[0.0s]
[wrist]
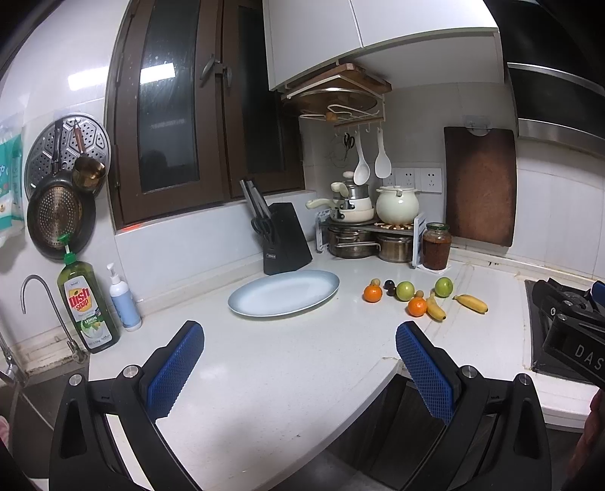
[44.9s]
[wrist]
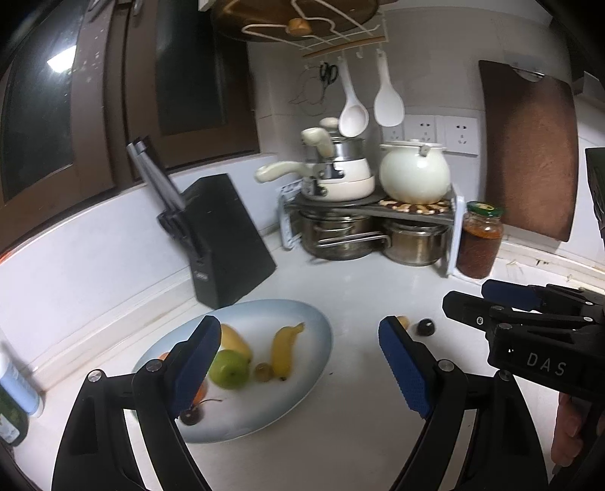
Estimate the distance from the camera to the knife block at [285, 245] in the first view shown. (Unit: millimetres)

742

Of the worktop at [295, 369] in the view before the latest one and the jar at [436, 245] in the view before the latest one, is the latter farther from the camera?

Yes

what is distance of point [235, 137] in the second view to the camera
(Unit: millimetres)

533

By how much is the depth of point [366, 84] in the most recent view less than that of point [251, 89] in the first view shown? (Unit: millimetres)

308

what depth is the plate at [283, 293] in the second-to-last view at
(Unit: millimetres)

648

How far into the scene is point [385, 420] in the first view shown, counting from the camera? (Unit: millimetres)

455

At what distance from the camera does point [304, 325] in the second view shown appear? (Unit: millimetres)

338

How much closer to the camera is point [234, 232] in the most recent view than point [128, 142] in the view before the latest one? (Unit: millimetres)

89

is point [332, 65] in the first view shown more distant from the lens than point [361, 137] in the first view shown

No

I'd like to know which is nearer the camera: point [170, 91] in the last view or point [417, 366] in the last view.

point [417, 366] in the last view

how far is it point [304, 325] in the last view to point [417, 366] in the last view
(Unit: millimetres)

277

